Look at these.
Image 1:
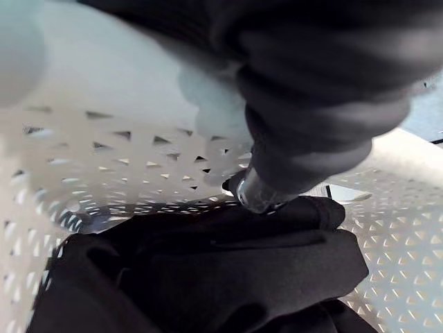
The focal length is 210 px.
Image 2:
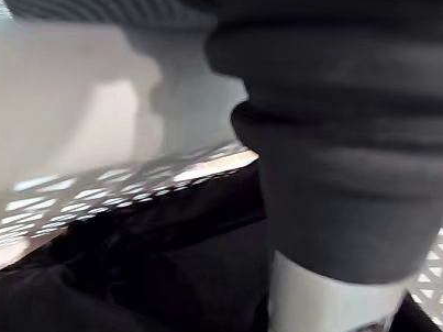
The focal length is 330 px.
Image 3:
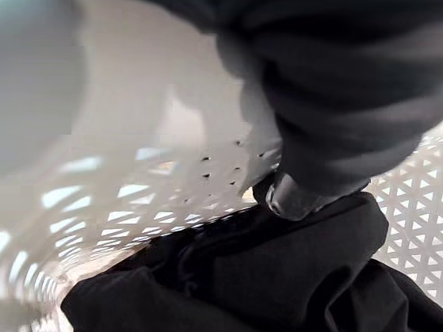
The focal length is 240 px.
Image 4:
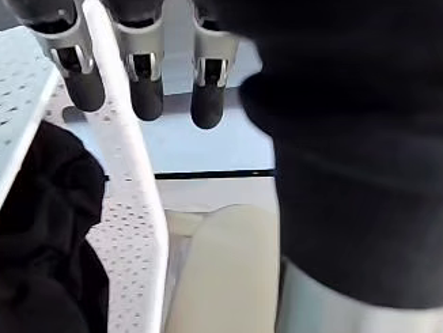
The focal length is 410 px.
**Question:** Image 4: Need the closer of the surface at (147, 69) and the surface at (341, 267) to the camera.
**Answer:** The surface at (341, 267)

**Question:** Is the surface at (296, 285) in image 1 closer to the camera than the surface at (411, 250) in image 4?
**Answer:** No

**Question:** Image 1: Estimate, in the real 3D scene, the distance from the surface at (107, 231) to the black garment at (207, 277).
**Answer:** 9.5 centimetres

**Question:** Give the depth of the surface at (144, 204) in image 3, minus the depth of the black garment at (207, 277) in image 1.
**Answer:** -2.9 centimetres

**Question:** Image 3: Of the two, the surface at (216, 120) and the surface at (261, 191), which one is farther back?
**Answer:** The surface at (261, 191)

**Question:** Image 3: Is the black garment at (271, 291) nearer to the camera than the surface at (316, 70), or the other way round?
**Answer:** The surface at (316, 70)

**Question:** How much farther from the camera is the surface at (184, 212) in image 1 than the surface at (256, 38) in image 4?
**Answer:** 10.9 centimetres

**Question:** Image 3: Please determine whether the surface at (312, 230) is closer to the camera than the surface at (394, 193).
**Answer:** Yes

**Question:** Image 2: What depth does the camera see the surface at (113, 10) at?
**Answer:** 6.8 centimetres

